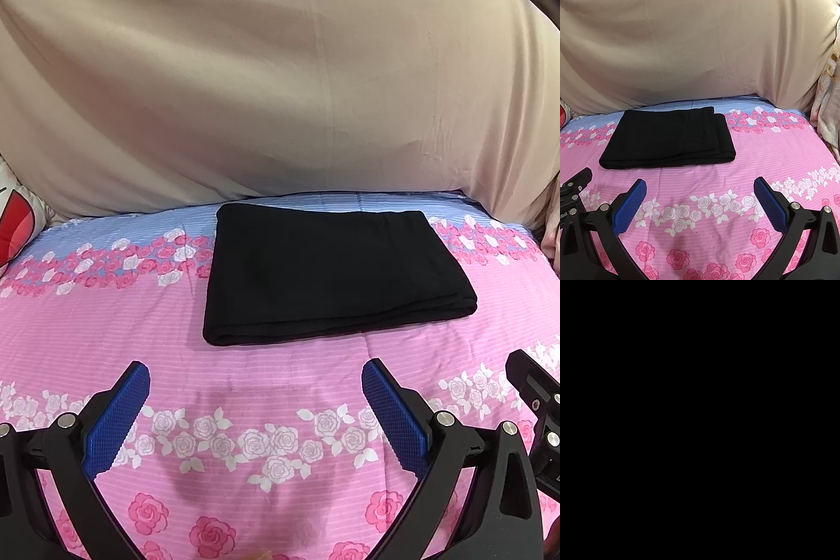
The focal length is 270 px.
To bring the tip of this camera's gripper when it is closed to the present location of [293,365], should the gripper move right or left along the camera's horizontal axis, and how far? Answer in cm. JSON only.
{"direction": "right", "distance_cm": 2.6}

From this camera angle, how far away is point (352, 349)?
0.26 m

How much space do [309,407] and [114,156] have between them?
474 mm

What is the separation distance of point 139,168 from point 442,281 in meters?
0.49

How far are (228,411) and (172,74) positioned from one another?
38.6 cm

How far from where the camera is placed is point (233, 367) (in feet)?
0.81

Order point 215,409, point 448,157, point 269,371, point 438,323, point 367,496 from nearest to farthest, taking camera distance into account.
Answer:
point 367,496 → point 215,409 → point 269,371 → point 438,323 → point 448,157

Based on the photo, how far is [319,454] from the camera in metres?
0.18

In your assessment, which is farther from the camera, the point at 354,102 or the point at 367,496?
the point at 354,102

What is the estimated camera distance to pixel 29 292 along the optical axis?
32.6 centimetres

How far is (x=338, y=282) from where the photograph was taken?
27.2cm

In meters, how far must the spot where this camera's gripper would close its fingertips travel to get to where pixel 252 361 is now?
0.13

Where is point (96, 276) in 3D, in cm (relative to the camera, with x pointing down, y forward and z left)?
(-0.8, 35.3, 28.9)

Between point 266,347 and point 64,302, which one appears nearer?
point 266,347

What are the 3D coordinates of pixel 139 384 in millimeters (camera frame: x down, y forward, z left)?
(42, 91, 56)

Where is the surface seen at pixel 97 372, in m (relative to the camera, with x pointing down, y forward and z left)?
(0.102, 0.232, 0.199)

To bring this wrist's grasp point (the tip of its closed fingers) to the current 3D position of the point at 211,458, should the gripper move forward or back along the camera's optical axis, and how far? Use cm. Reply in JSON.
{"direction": "forward", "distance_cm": 5.2}

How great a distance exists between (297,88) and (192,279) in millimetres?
289

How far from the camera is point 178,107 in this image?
0.929ft

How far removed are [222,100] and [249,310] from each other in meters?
0.26

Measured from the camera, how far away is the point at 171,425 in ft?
0.66

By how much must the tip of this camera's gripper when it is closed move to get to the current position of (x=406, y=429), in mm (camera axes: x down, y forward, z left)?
(6, -61, -53)

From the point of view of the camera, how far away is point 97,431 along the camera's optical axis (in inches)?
2.19

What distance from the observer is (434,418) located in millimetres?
64

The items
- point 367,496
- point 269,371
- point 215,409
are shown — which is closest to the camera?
point 367,496

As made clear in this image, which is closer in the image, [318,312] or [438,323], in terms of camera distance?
[318,312]
